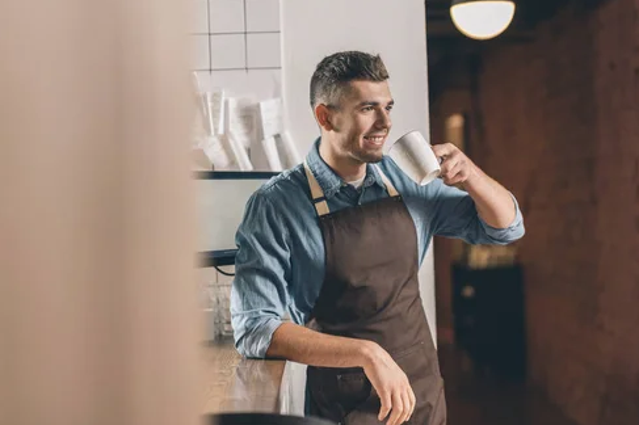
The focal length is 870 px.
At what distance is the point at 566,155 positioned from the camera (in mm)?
6028

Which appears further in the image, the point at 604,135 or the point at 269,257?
the point at 604,135

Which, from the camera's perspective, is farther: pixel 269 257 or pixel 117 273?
pixel 269 257

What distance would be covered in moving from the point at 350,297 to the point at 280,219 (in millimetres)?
286

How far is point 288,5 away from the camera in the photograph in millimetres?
3293

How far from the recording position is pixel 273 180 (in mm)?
2384

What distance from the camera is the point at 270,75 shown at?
3.28 meters

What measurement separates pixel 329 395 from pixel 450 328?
6939 mm

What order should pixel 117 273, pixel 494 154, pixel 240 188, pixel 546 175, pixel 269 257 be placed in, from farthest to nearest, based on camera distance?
pixel 494 154, pixel 546 175, pixel 240 188, pixel 269 257, pixel 117 273

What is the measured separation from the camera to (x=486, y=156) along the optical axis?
8.65 m

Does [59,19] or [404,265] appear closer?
[59,19]

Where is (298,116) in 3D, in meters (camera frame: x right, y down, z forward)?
(-0.08, -0.37, 3.28)

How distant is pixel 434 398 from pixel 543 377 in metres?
4.69

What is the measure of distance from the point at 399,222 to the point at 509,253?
5.81 metres

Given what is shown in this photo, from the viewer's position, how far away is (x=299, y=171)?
2.40m

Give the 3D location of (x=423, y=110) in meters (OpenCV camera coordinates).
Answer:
(0.39, -0.38, 3.26)

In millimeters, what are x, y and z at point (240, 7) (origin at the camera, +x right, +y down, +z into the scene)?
(-300, -783, 3287)

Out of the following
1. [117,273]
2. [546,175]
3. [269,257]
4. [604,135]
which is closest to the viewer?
[117,273]

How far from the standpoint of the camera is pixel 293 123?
3.28m

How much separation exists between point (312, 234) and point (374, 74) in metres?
0.47

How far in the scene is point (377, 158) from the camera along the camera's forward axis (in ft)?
7.62

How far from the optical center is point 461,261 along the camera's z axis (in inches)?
334

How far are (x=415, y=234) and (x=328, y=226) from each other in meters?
0.27
